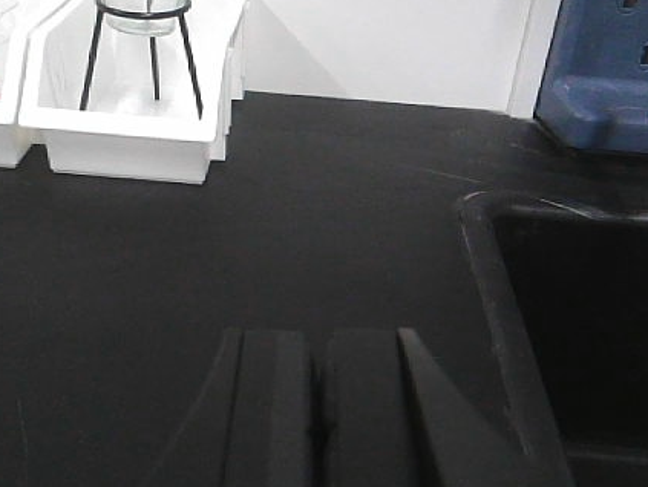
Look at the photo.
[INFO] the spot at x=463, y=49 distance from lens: 792 millimetres
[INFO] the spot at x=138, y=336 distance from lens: 484 millimetres
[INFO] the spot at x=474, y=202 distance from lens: 655 millimetres
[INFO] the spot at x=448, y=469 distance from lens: 84 millimetres
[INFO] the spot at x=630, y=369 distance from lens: 738 millimetres
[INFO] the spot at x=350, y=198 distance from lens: 646 millimetres
